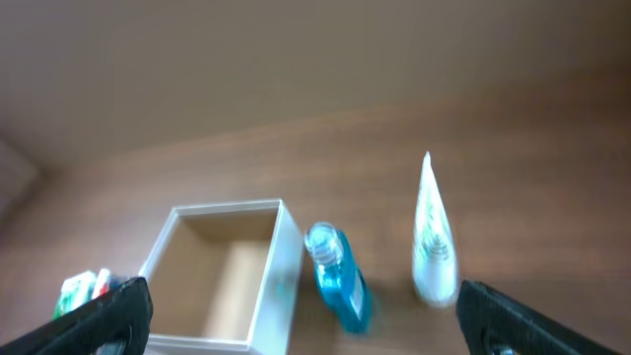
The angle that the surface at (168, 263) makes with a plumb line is 0°.
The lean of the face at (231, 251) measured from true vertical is 89°.
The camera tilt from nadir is 45°.
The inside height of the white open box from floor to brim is 10.1 cm.
